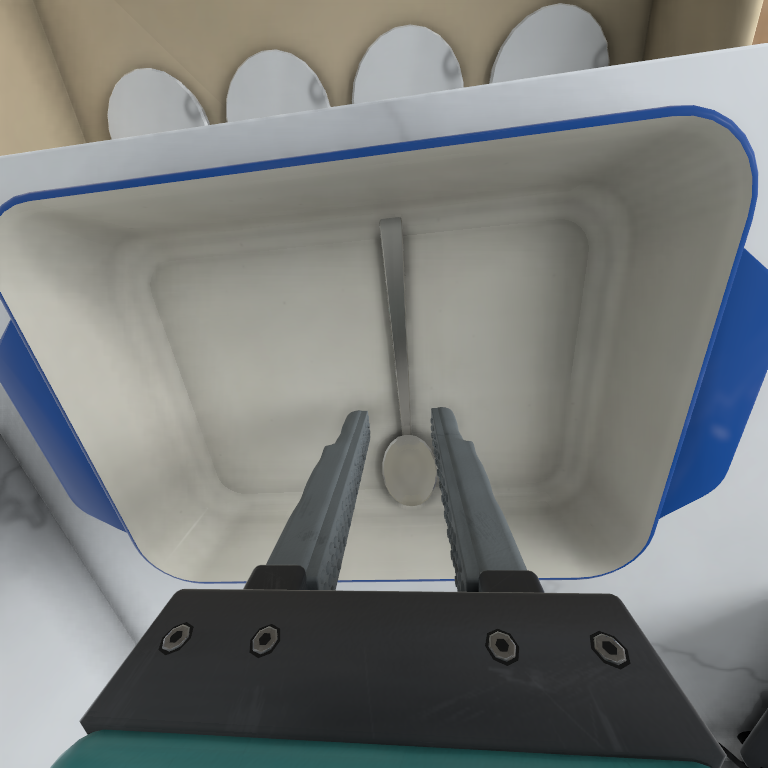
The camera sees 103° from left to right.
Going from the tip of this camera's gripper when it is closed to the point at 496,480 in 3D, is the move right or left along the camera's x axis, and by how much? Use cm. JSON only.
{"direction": "right", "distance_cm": 7.2}

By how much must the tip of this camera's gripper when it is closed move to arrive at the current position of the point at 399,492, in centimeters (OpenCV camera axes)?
(0.2, 5.7, 5.5)

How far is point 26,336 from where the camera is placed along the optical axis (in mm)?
139

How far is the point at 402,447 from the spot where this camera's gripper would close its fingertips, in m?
0.05

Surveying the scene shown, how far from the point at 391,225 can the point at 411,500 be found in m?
0.18

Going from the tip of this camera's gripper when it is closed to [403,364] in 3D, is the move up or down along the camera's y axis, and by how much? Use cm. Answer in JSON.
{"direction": "up", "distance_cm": 3.3}

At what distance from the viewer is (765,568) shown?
24.4cm

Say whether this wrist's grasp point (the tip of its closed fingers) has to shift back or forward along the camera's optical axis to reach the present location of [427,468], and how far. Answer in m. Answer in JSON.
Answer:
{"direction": "forward", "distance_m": 0.047}

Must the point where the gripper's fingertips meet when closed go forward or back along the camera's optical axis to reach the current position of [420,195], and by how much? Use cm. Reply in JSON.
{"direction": "back", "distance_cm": 2.5}

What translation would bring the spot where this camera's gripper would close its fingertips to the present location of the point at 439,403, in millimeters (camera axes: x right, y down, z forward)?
(27, -9, 32)

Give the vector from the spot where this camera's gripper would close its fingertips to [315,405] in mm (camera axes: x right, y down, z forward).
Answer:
(-55, -7, 38)

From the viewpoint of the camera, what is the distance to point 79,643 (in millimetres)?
278

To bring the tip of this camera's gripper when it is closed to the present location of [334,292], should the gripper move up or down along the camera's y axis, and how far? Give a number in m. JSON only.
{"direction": "up", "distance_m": 0.074}

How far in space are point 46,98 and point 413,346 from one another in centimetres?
38.8

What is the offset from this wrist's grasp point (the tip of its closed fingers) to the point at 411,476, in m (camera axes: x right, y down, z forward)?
(0.011, 0.045, 0.053)

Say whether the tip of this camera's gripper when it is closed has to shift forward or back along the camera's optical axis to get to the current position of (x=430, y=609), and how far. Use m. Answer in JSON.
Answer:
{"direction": "back", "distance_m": 0.115}

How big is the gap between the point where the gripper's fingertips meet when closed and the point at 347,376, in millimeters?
50

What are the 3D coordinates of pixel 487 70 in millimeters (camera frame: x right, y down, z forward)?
(87, -265, 259)

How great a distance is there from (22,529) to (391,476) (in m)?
0.30

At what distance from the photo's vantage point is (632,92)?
0.14 meters
